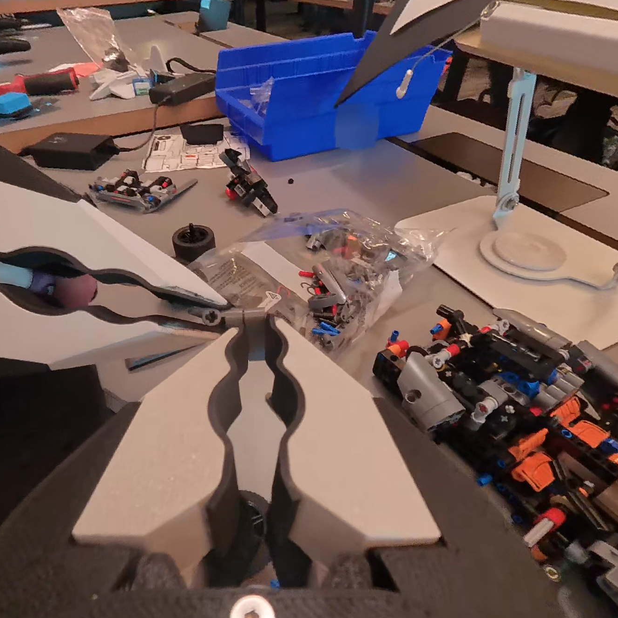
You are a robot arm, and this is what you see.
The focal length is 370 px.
The camera's distance to pixel (306, 156) is greater than its distance to pixel (133, 417) by 52.6 cm.
The camera's distance to pixel (294, 141) is greater than its distance to pixel (256, 464) by 35.6 cm.
The camera's distance to pixel (16, 80) is greater than its distance to pixel (101, 378) by 45.5 cm.
From the lens, pixel (461, 356) is about 25.7 cm away.
